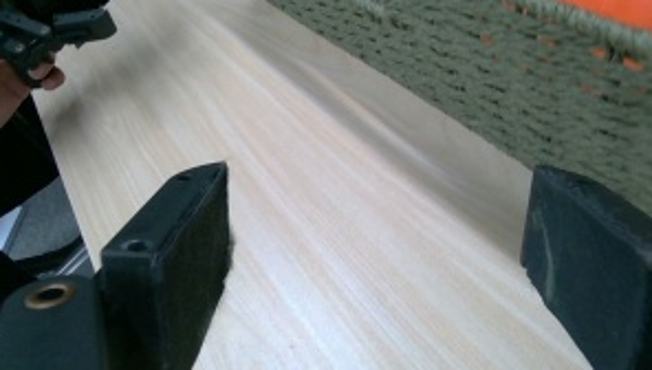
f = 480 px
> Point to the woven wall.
column 525, row 60
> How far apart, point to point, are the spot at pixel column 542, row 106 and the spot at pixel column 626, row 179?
4.1cm
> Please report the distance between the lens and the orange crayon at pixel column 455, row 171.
not visible
